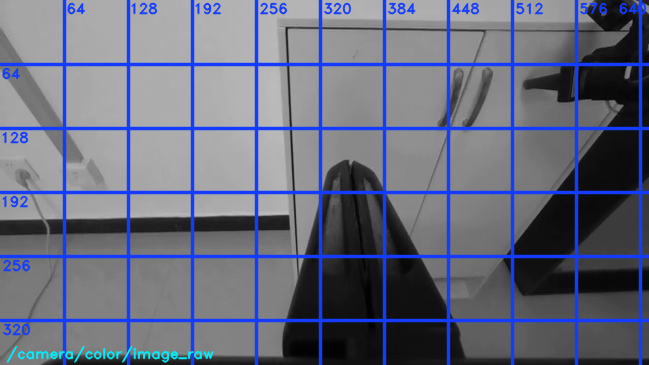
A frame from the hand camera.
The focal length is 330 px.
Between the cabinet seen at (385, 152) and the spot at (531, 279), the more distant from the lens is the spot at (531, 279).
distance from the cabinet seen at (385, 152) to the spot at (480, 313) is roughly 62 centimetres
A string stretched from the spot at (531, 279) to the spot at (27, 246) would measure 137 centimetres.
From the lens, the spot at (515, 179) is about 55 centimetres away.
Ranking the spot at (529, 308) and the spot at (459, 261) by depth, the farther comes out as the spot at (529, 308).
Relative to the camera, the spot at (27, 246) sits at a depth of 94 centimetres.
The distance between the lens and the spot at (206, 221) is 95 centimetres.
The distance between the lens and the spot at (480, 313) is 86 centimetres.
